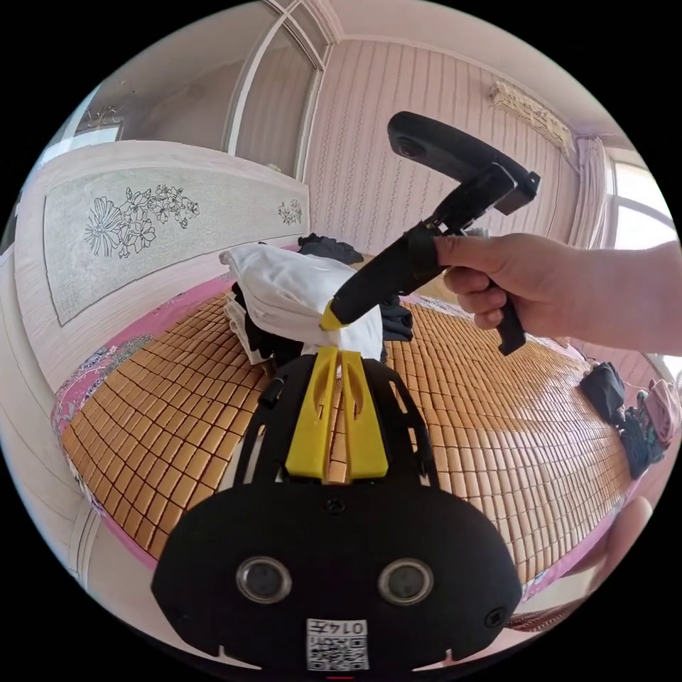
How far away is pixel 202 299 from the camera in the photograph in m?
0.466

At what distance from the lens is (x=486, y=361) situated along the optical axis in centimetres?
48.5

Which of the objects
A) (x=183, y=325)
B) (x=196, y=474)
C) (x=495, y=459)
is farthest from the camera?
(x=183, y=325)

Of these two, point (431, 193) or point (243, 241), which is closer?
point (243, 241)

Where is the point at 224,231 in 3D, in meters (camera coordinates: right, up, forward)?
(-0.459, 0.443, 0.610)

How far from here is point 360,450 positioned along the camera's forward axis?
67mm

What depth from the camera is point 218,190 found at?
502 millimetres

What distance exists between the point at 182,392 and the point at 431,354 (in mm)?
502

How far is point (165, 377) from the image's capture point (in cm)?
24.8

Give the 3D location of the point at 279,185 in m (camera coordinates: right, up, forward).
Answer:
(-0.370, 0.931, 0.892)

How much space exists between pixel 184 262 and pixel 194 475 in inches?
23.82

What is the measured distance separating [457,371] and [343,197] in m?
1.594

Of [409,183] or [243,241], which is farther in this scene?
[409,183]

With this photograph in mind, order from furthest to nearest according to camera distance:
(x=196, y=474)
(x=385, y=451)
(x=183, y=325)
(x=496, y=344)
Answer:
(x=496, y=344) → (x=183, y=325) → (x=196, y=474) → (x=385, y=451)

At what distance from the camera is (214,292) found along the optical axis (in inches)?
20.08

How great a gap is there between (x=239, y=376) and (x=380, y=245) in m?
1.649

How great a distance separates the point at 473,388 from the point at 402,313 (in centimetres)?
22.9

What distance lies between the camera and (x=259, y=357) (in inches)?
11.18

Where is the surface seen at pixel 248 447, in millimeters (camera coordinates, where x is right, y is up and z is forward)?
(-36, -37, 64)

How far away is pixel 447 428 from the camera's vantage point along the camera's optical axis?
11.21 inches

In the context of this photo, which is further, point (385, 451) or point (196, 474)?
point (196, 474)

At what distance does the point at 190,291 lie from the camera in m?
0.493

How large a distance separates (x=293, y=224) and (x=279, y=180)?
0.344m
